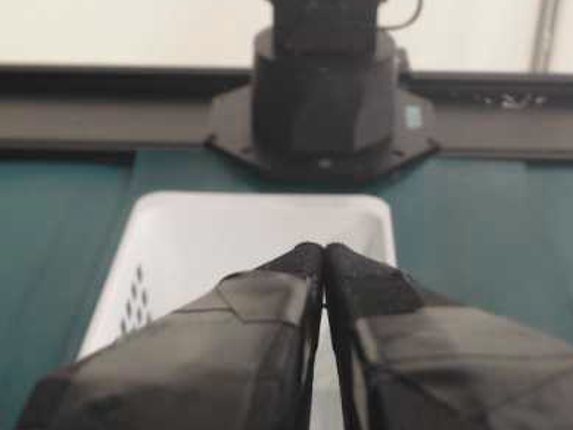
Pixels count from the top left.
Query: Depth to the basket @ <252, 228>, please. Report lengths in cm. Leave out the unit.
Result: 48.4
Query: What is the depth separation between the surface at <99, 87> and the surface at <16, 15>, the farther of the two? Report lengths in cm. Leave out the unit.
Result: 36.3
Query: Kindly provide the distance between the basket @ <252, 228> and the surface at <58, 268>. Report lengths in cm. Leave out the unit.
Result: 16.9
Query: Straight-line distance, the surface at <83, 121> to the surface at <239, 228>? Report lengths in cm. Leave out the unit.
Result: 29.7
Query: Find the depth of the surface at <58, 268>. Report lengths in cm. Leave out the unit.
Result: 59.6
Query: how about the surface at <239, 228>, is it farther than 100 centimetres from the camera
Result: no
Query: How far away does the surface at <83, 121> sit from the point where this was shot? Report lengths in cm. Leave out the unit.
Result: 73.8
